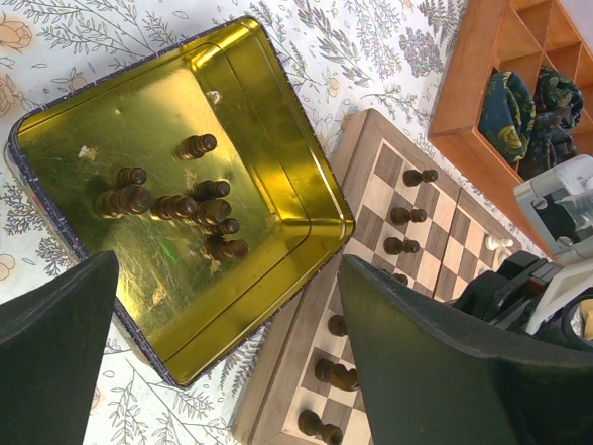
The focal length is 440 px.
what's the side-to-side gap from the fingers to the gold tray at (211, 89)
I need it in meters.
0.016 meters to the left, more or less.
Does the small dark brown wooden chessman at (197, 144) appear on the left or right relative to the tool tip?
From what I can see, left.
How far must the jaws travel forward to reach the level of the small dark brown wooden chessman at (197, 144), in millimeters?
About 136 millimeters.
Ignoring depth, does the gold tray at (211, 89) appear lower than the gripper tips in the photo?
No.
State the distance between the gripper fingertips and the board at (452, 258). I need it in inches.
It's 13.8 inches.
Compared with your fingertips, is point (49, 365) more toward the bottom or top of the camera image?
Point (49, 365) is closer to the bottom edge than the fingertips.
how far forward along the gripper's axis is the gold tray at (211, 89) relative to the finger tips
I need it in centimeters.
About 18.3 centimeters along the axis.
